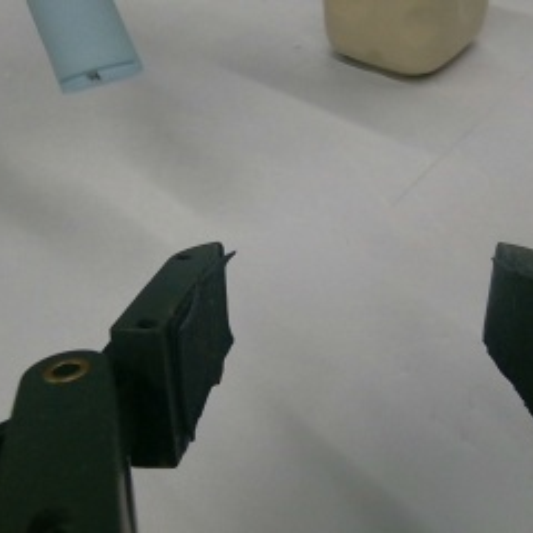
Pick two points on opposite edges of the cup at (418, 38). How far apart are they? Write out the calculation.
True size ≈ 8.5 cm
Edge pixels: (329, 38), (474, 38)
Size in the image = 474 − 329 = 145 px
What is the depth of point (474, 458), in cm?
14.3
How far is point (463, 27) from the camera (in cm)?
27.0
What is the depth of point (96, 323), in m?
0.183
